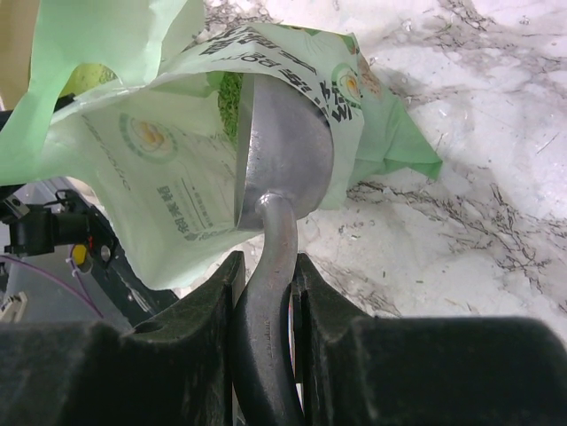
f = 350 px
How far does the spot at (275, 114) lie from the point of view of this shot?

0.141 m

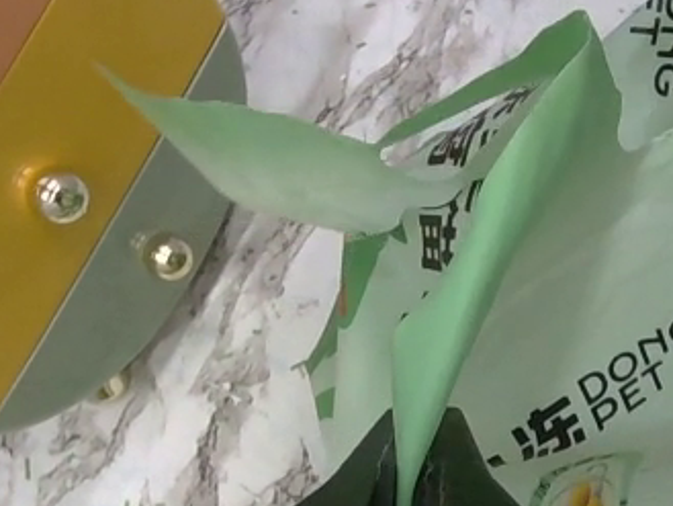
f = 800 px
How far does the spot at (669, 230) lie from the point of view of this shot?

0.163 m

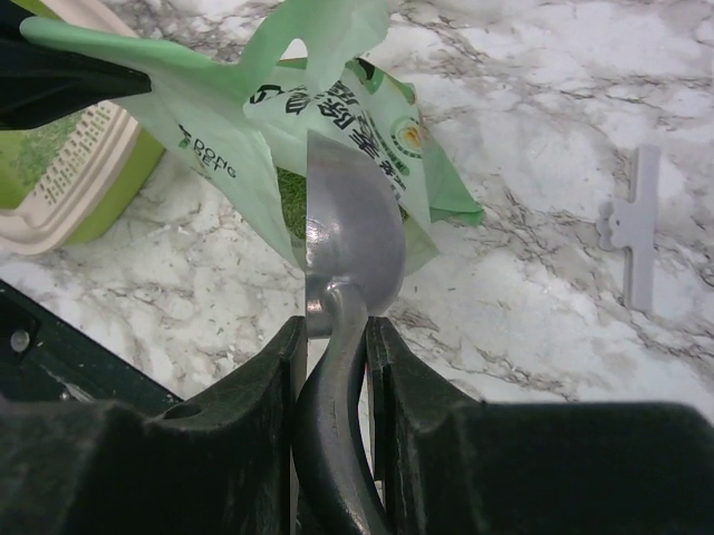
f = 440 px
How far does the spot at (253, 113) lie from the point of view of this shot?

0.240 m

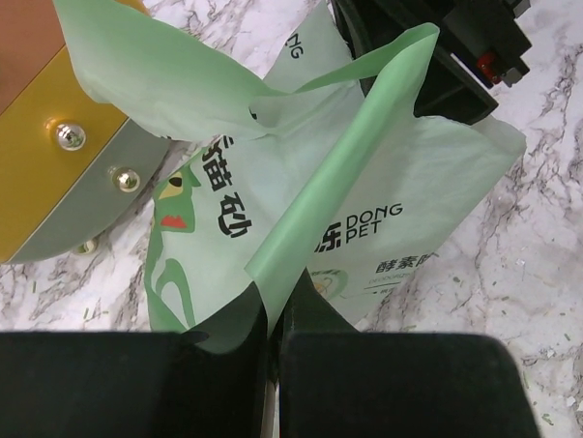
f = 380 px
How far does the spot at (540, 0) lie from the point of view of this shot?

0.420 m

